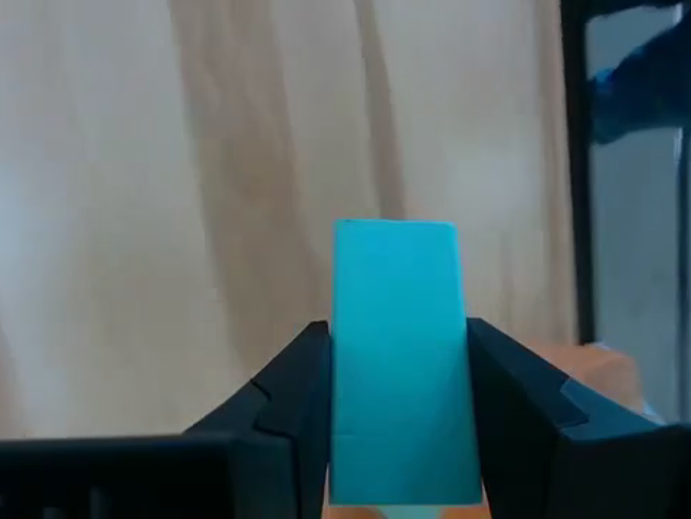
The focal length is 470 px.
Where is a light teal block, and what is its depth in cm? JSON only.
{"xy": [402, 441], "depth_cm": 8.7}
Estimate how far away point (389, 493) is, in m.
0.084
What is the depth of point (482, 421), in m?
0.085
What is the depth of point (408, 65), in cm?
25.1
